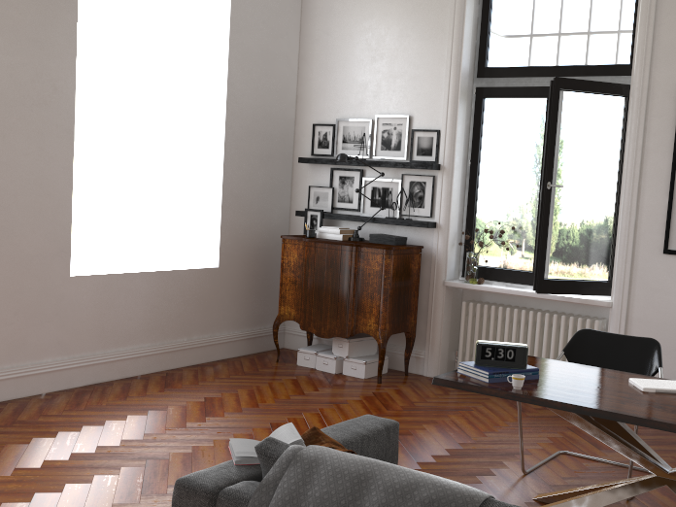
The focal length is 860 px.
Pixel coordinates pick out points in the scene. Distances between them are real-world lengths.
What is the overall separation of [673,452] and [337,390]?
268cm

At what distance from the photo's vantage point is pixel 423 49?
7.87 meters

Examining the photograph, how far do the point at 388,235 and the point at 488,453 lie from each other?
8.83ft

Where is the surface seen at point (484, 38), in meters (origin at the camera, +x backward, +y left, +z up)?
(-7.80, -1.33, 1.95)

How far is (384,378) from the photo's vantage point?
7.74 metres

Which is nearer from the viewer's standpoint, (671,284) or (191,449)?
(191,449)

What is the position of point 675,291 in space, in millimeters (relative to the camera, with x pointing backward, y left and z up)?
(-6626, -2645, -300)

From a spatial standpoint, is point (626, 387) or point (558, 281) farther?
point (558, 281)

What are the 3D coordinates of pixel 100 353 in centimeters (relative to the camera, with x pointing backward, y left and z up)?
(-700, 190, -80)

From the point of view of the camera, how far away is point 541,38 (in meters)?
7.51

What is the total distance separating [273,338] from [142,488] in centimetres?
351

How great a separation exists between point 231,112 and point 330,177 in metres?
1.16

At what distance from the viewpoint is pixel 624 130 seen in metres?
7.02

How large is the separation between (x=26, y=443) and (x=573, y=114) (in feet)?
15.5

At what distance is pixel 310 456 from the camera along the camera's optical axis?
9.52ft

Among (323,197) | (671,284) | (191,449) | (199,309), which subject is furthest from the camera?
(323,197)

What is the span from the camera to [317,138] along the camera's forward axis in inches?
337

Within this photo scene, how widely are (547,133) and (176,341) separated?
366 cm

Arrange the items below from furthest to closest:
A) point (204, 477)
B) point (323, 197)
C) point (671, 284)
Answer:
point (323, 197) > point (671, 284) > point (204, 477)

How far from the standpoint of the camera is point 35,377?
651 cm

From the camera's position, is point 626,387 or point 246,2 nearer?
point 626,387

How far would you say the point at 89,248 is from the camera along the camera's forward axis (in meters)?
23.6

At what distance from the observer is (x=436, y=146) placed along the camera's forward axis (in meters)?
7.78
